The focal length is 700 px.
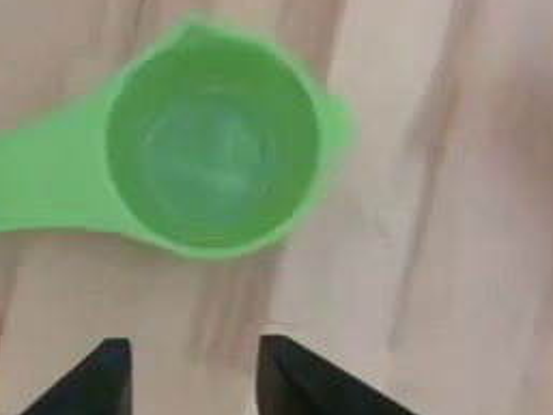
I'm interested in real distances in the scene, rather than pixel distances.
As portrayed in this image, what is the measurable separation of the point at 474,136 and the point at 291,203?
8.5 cm

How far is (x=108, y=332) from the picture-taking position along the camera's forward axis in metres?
0.248

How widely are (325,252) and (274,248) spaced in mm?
19

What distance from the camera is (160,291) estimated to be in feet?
0.826

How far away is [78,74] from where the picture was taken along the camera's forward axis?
0.827 ft

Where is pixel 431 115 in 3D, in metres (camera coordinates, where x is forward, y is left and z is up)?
(0.273, -0.054, 0.033)

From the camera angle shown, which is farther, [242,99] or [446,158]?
[446,158]

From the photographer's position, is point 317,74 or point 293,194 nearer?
point 293,194

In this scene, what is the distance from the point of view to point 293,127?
237 millimetres

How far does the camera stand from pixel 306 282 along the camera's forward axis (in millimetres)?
261

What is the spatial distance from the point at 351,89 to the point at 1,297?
150 mm

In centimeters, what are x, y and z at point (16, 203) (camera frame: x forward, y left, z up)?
(20.9, 8.1, 0.2)

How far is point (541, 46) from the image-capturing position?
0.282 m

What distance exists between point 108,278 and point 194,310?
0.034m

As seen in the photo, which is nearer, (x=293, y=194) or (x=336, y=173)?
(x=293, y=194)

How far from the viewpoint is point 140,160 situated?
241 millimetres

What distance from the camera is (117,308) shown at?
24.9cm

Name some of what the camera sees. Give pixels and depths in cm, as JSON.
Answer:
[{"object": "green cup", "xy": [190, 149], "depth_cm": 25.4}]
